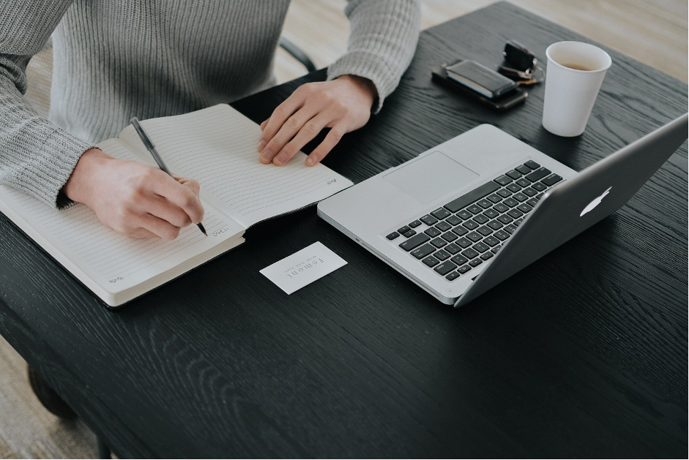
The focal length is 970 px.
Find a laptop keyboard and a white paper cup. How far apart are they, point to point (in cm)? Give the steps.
Laptop keyboard: pixel (474, 221), depth ≈ 103.5 cm
White paper cup: pixel (572, 85), depth ≈ 116.3 cm
Offset in the image plane ≈ 21.3 cm
Depth offset = 116.3 - 103.5 = 12.8 cm
Straight-line distance = √(offset in the image plane² + depth offset²) = √(21.3² + 12.8²) = 24.9 cm
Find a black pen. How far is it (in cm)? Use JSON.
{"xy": [156, 156], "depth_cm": 101.6}
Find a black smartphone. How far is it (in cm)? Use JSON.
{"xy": [477, 96], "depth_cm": 127.7}
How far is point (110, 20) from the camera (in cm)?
124.9
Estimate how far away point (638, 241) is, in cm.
106.7
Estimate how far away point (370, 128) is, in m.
1.213
